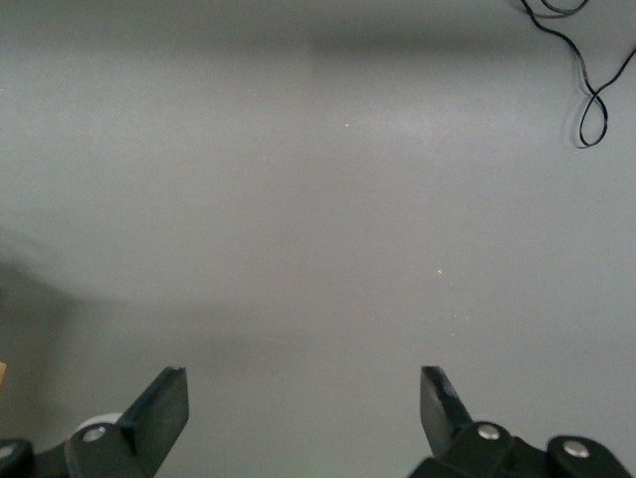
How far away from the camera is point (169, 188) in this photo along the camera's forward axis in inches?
23.51

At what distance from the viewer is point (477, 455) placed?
0.10 metres

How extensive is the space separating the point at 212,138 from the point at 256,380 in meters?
0.38

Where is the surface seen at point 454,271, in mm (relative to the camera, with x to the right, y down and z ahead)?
(205, 49, 600)

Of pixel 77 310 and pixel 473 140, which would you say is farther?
pixel 77 310

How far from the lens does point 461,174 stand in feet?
1.90

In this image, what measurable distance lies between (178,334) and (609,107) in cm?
72.2

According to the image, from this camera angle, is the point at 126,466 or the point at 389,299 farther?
the point at 389,299

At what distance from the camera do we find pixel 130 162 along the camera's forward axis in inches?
23.39

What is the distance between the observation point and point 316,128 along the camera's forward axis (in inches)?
22.77

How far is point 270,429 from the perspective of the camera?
64.2 cm

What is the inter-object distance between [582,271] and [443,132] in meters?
0.30

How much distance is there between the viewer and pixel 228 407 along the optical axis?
639 mm

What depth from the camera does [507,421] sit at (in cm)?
62.8

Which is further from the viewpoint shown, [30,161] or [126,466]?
[30,161]

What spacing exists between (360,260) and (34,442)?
612 millimetres

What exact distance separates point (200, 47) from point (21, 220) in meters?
0.38

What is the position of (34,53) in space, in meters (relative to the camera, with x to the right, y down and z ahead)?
(-0.410, -0.269, 0.578)

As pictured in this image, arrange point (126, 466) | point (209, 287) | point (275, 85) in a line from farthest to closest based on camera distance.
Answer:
point (209, 287), point (275, 85), point (126, 466)

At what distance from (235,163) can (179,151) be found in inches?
3.33

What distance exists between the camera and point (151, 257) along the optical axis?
2.007ft

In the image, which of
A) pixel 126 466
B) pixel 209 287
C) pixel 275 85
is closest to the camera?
pixel 126 466

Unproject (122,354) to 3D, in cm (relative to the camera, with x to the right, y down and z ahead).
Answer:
(-31.0, 18.3, 63.4)
